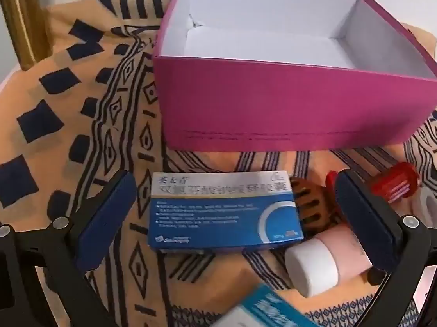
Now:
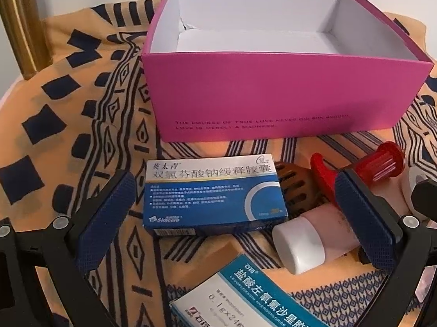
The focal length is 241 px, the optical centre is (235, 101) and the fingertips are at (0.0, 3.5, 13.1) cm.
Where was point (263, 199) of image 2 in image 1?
[278, 220]
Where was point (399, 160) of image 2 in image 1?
[413, 181]
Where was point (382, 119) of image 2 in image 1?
[395, 136]
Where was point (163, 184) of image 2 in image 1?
[170, 200]
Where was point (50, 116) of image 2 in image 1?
[46, 113]
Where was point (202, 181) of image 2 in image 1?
[213, 199]
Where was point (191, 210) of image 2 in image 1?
[201, 231]
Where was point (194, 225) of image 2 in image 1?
[204, 247]
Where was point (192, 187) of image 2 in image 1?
[203, 205]
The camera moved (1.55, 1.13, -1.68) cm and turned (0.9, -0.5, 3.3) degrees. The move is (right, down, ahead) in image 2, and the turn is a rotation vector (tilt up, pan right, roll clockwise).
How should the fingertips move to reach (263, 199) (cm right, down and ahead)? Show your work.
Match in image 1: (278, 220)
Lens distortion: too large to triangulate
Depth by eye ≈ 17.0 cm
Right of the camera ≈ 2.1 cm
Down from the camera ≈ 7.4 cm
Offset = (right, down, depth) - fingertips = (2.1, 7.4, 17.0) - (0.0, 3.5, 13.1) = (2.1, 3.9, 3.9) cm
Between the fingers? no
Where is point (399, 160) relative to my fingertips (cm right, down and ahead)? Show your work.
Match in image 1: (413, 181)
Lens distortion: too large to triangulate
Depth by eye ≈ 17.6 cm
Right of the camera ≈ 14.7 cm
Down from the camera ≈ 5.3 cm
Offset = (right, down, depth) - fingertips = (14.7, 5.3, 17.6) - (0.0, 3.5, 13.1) = (14.7, 1.8, 4.5) cm
Between the fingers? no
